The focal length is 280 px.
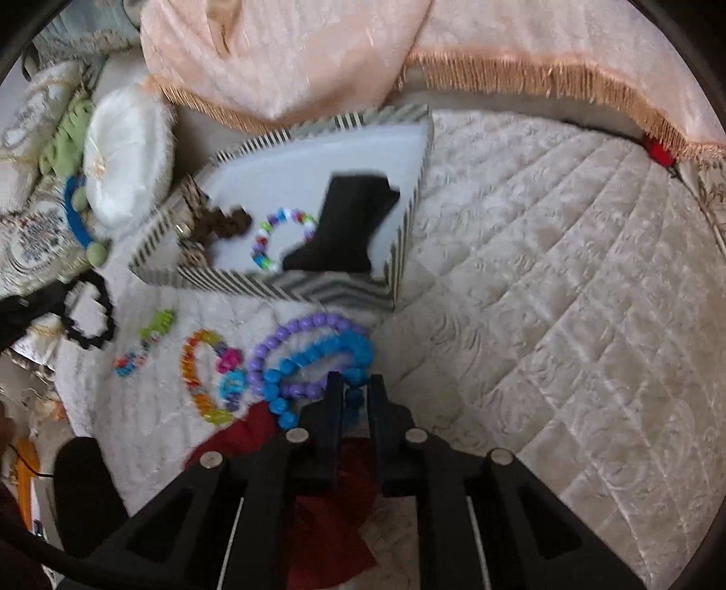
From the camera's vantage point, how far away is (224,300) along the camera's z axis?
0.214 metres

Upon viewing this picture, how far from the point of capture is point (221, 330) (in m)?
0.198

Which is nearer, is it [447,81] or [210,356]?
[210,356]

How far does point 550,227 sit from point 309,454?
19.7cm

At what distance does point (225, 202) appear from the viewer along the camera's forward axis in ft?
1.001

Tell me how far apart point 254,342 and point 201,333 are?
0.055m

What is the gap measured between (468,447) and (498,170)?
0.704 ft

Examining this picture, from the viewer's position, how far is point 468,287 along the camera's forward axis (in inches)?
5.96

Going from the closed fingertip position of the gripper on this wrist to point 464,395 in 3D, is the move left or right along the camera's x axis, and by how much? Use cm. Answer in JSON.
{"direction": "right", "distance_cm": 5.4}

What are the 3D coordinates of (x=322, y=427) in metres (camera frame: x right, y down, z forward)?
(-0.009, 0.039, 0.087)

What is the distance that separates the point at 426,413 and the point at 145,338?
0.254 metres

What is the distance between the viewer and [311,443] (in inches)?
3.04

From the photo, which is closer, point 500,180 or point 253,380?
point 253,380

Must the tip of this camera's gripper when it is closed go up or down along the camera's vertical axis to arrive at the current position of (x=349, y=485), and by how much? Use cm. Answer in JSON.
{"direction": "down", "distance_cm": 3.9}

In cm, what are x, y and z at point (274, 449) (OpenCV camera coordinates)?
(-2.2, 4.0, 7.1)

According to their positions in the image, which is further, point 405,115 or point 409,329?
point 405,115

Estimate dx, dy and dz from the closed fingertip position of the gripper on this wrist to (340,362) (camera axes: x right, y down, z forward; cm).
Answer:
(-0.7, -0.8, 2.2)

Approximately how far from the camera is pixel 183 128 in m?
0.420

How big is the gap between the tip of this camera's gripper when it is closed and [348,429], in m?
0.023

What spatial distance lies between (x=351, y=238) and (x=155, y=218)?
0.485 metres

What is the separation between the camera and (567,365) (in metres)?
0.109

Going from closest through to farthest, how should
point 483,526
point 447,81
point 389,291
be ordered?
point 483,526 → point 389,291 → point 447,81

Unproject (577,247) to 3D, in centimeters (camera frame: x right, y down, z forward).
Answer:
(15.1, -4.2, 13.6)

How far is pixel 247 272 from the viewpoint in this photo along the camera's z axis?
0.162 metres

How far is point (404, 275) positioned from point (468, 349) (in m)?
0.062

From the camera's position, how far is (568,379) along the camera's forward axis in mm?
105

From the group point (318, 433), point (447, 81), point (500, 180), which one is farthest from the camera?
point (447, 81)
